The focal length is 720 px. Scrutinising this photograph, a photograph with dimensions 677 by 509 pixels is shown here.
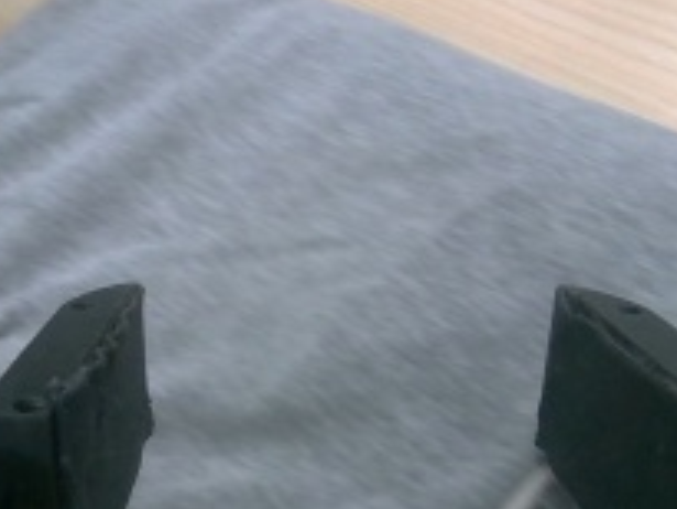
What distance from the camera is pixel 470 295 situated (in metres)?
0.168

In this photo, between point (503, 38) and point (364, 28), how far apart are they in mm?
44

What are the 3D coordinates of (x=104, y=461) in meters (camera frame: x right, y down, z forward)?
(-0.027, 0.024, 0.079)

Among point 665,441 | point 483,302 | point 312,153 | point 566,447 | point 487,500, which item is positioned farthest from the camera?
point 312,153

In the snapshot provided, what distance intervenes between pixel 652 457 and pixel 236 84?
6.73 inches

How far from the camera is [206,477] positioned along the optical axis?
0.147 m

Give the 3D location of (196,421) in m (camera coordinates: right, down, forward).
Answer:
(-0.032, 0.038, 0.158)

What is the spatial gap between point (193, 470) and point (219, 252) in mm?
58

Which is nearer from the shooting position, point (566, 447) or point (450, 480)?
point (566, 447)

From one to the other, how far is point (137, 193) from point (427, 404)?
0.101 meters

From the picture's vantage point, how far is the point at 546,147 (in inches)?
7.49

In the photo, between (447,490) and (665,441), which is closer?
(665,441)

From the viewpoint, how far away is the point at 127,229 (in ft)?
0.629

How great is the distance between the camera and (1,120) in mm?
220

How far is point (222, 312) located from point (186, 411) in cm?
2.6

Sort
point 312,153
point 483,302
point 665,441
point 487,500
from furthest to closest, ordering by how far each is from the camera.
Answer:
1. point 312,153
2. point 483,302
3. point 487,500
4. point 665,441

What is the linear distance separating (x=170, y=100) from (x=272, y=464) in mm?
120

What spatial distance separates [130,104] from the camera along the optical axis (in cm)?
21.9

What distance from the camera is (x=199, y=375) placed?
6.44 inches

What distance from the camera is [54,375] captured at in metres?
0.073

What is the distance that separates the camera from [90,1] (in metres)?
0.251

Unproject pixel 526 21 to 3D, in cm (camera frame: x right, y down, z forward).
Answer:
(5.9, -7.3, 23.5)

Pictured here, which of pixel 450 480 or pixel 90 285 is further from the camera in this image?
pixel 90 285
